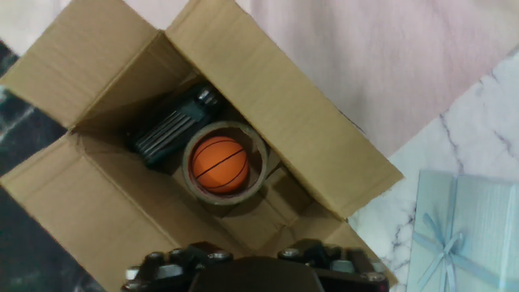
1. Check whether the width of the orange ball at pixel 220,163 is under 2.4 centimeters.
No.
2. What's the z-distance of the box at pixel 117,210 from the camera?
27.6 centimeters.
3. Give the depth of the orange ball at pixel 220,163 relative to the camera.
36.4 centimeters.
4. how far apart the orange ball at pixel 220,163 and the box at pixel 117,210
11.4 centimeters.
